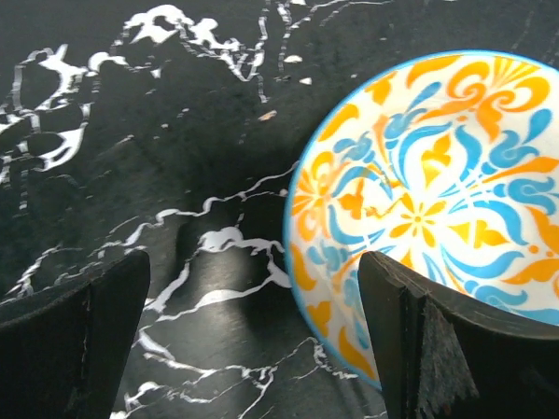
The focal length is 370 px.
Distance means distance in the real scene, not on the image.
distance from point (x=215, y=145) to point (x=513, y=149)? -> 128mm
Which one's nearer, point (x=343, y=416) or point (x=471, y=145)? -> point (x=471, y=145)
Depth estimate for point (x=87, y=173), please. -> 177mm
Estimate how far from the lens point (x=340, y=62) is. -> 172mm
